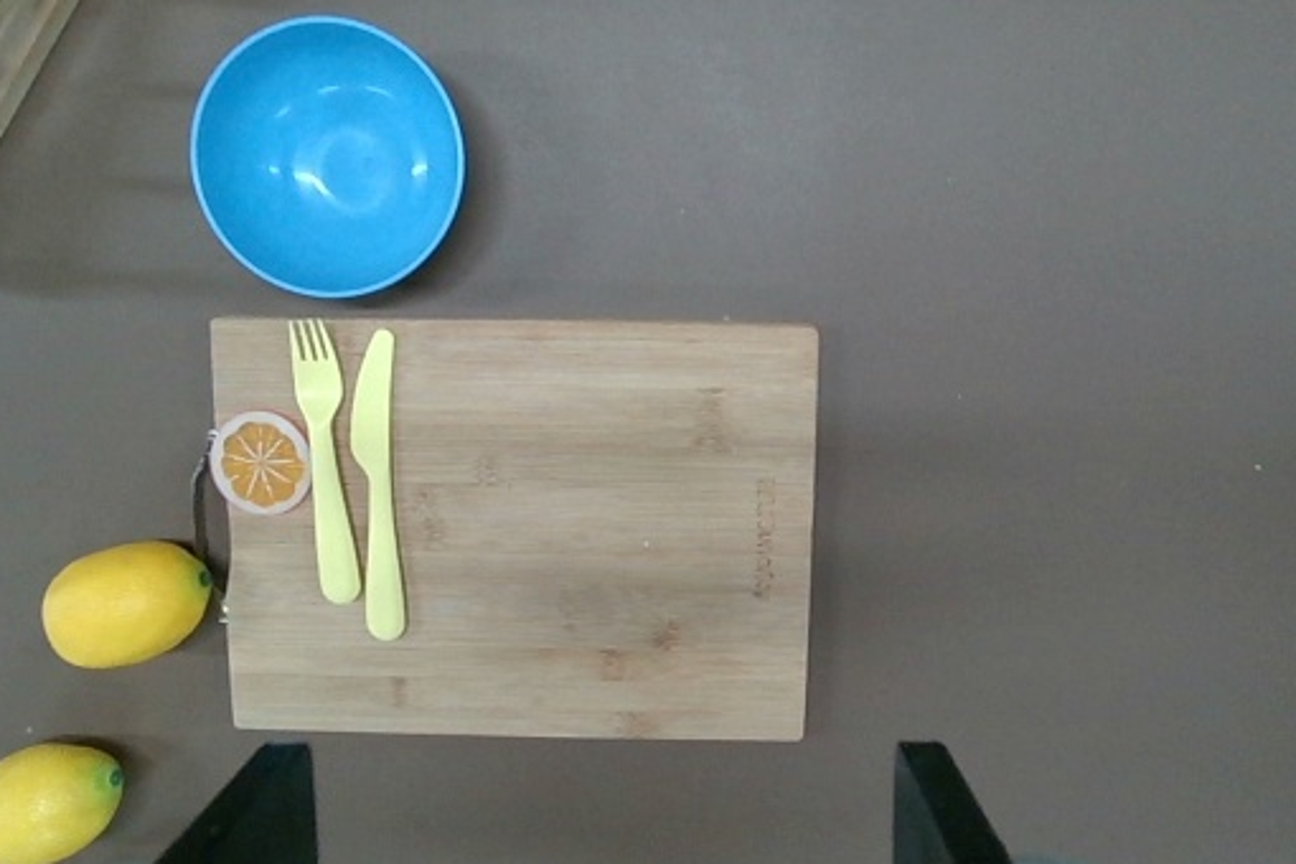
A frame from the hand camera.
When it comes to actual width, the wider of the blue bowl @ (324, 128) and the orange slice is the blue bowl.
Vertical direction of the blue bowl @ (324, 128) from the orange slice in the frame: up
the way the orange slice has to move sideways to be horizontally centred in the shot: right.
